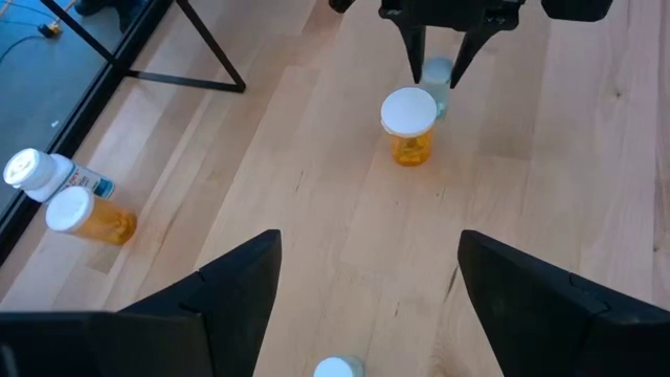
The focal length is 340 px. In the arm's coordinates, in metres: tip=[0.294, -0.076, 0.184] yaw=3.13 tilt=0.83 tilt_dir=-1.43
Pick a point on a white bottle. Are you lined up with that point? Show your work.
White bottle: pixel (40, 173)
Where the gripper would land if lowered straight down: (388, 319)
Offset right in the picture: about -0.327 m
Offset up in the picture: about 0.132 m
Picture right, in the arm's axes = (cos(yaw), sin(yaw)) = (cos(3.13), sin(3.13)) = (-1.000, 0.012)
Picture up, in the arm's axes = (-sin(yaw), cos(yaw)) = (-0.012, -1.000)
Move = offset right * picture right + offset up * picture up = -0.327 * (-1.000, 0.012) + 0.132 * (-0.012, -1.000) = (0.325, -0.136) m
Goal = tip + move = (0.294, -0.076) + (0.325, -0.136) = (0.619, -0.212) m
Distance to move = sqrt(0.325^2 + (-0.136)^2) = 0.352 m
Lined up (within 0.02 m)? 0.352 >= 0.02, so no
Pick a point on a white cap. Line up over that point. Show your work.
White cap: pixel (408, 106)
Where the gripper would land if lowered straight down: (388, 319)
Offset right in the picture: about 0.030 m
Offset up in the picture: about 0.156 m
Picture right, in the arm's axes = (cos(yaw), sin(yaw)) = (cos(3.13), sin(3.13)) = (-1.000, 0.012)
Picture up, in the arm's axes = (-sin(yaw), cos(yaw)) = (-0.012, -1.000)
Move = offset right * picture right + offset up * picture up = 0.030 * (-1.000, 0.012) + 0.156 * (-0.012, -1.000) = (-0.032, -0.156) m
Goal = tip + move = (0.294, -0.076) + (-0.032, -0.156) = (0.262, -0.232) m
Distance to move = sqrt((-0.032)^2 + (-0.156)^2) = 0.159 m
Lined up to begin with (within 0.02 m)? 0.159 >= 0.02, so no
